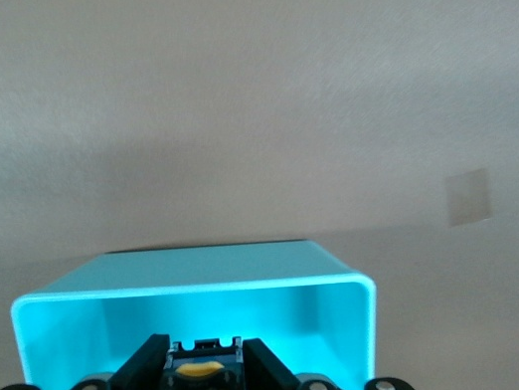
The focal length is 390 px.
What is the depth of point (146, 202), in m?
0.219
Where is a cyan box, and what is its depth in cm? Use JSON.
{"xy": [96, 327], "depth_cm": 21.8}
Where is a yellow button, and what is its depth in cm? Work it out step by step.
Location: (201, 369)
Opposite edges: (176, 371), (223, 367)
Span in the image = √((223 - 176)² + (371 - 367)²) = 47 px
Physical span ≈ 1.5 cm
Depth = focal length × physical span / span in the image = 390 × 1.5 / 47 = 12.4 cm
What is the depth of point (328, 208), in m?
0.220
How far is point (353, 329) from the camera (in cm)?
16.8
